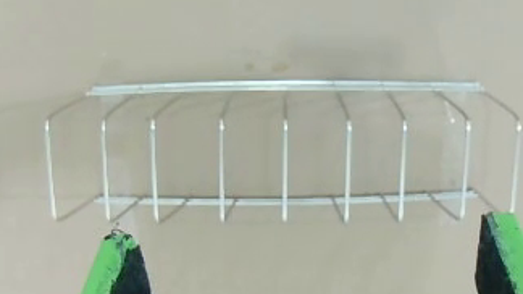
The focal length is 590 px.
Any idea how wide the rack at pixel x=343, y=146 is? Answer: approximately 4.2 in
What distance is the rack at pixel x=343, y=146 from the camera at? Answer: approximately 17.5 in
